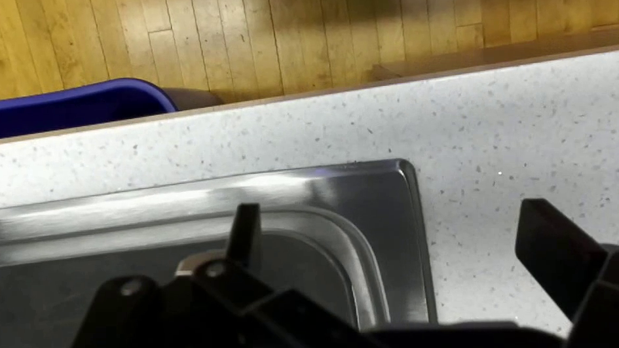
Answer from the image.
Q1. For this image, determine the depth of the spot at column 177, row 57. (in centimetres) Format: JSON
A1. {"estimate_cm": 112.0}

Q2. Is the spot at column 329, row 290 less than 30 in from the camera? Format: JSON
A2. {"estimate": true}

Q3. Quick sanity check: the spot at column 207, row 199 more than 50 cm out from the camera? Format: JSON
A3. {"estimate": false}

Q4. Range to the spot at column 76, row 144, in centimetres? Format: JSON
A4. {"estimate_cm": 28.5}

